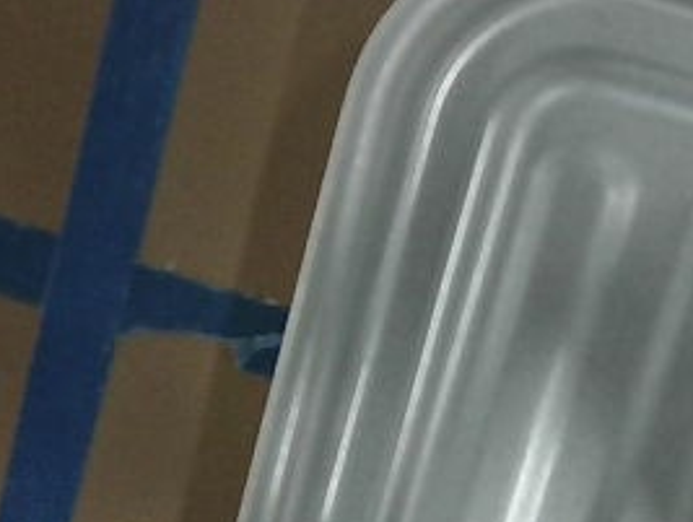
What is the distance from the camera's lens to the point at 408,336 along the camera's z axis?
152 mm

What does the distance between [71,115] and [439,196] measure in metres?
0.05

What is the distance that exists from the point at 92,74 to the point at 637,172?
0.221ft

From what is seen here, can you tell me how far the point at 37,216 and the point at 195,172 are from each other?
21mm

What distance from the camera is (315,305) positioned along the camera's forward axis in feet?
0.47

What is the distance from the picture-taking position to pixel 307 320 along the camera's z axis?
14.4 cm

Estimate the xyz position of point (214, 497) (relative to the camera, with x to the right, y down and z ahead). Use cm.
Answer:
(-1.7, 3.1, 16.2)

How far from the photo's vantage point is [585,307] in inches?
5.89

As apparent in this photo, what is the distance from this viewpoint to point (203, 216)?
0.505 ft

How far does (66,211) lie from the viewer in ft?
0.51

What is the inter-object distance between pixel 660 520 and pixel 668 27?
6.4 centimetres

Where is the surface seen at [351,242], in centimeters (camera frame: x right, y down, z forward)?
(0.1, -0.2, 14.3)

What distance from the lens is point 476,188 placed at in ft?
0.48

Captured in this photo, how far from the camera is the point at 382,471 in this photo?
0.515ft

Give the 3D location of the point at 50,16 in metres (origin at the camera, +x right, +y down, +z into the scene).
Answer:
(-0.035, -0.029, 0.151)

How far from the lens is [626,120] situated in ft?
0.47

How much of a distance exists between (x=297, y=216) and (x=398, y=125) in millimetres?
20
